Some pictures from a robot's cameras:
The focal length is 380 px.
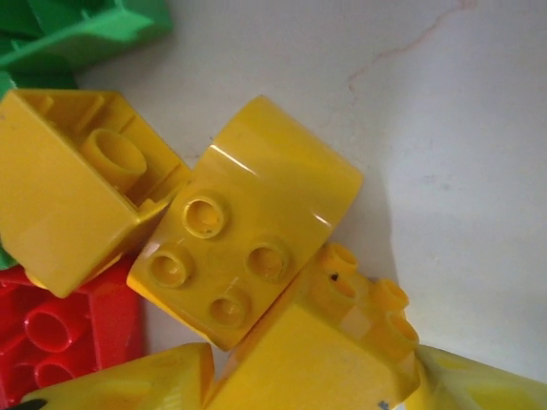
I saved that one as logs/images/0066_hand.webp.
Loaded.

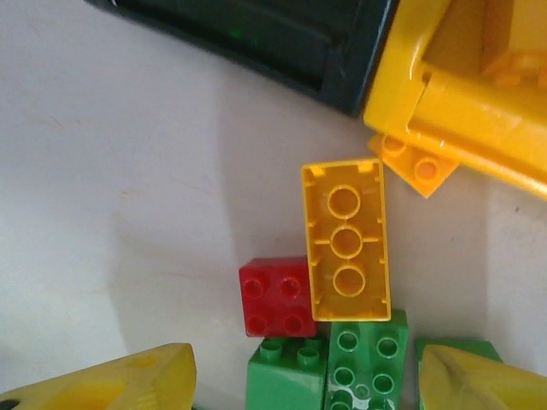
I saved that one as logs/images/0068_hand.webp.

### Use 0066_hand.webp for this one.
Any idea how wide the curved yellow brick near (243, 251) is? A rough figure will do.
3cm

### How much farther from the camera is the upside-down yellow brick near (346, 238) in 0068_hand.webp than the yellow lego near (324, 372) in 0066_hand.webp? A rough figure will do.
7cm

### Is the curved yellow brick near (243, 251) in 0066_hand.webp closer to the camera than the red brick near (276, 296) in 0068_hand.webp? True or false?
true

